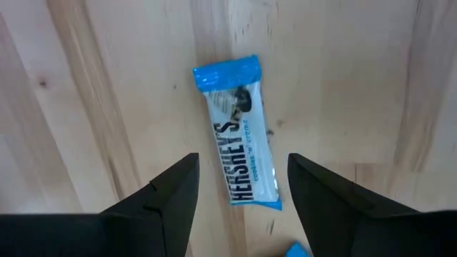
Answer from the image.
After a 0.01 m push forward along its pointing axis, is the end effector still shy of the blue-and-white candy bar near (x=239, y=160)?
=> yes
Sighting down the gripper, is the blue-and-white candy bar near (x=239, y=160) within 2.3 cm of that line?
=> yes
